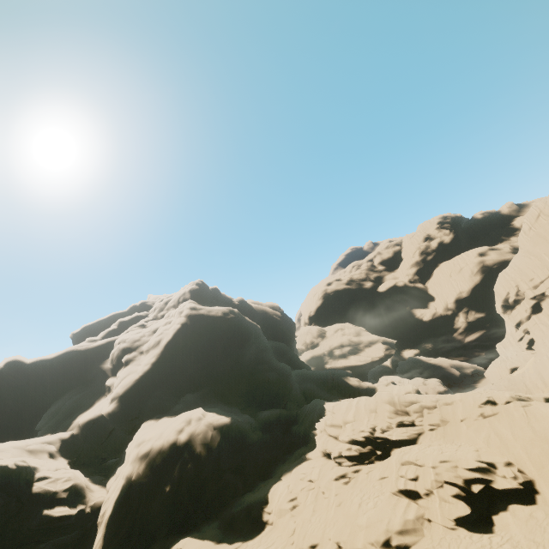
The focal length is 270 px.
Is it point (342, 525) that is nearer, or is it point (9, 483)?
point (342, 525)

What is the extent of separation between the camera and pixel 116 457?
28.0 metres

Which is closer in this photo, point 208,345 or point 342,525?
point 342,525

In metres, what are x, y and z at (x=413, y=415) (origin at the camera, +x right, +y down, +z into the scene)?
(10.54, 10.73, 20.88)

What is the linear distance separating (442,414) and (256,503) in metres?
14.6

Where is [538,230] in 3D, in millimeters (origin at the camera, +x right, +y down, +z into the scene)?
(59608, -9983, 62031)

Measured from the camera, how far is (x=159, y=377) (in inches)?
1334

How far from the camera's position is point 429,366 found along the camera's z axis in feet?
259

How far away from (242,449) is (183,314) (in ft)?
75.9

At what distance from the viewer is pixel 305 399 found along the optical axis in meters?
40.5

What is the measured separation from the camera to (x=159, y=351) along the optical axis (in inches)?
1417

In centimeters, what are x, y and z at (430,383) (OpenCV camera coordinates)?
(3419, 2402, 6028)

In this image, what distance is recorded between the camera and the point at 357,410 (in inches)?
936

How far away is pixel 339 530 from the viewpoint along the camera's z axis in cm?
1398

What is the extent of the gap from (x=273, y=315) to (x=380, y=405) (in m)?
46.6

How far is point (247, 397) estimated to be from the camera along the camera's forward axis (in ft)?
118

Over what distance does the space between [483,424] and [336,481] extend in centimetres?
972

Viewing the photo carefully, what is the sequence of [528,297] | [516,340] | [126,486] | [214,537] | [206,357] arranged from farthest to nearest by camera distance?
[516,340]
[528,297]
[206,357]
[126,486]
[214,537]

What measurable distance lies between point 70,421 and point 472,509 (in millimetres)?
36684

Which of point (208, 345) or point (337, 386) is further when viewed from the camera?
point (337, 386)

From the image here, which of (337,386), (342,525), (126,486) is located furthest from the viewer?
(337,386)

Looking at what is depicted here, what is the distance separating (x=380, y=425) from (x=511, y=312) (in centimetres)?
6482

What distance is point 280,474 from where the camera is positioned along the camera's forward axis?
22.9m
